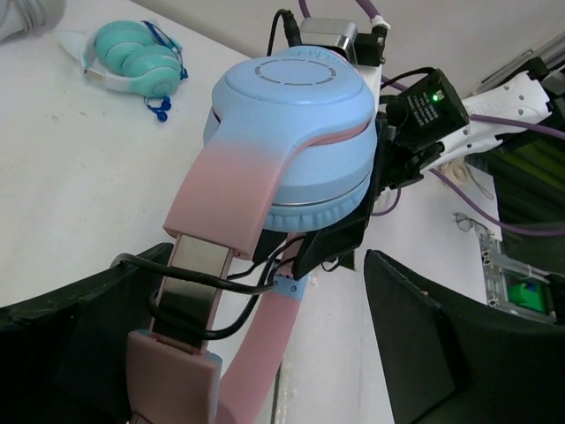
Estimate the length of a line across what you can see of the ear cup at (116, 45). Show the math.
Physical span ≈ 8.5 cm
Edge pixels: (100, 60), (141, 24)
Apparent span = √((141 − 100)² + (60 − 24)²) = 55 px
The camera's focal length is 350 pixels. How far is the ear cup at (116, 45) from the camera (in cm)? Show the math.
Depth = focal length × physical span ÷ apparent span = 350 × 8.5 ÷ 55 = 54.1 cm
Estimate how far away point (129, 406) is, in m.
0.116
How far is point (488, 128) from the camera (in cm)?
43.0
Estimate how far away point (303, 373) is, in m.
0.534
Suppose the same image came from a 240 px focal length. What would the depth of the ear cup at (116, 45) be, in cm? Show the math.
Depth = focal length × physical span ÷ apparent span = 240 × 8.5 ÷ 55 = 37.1 cm
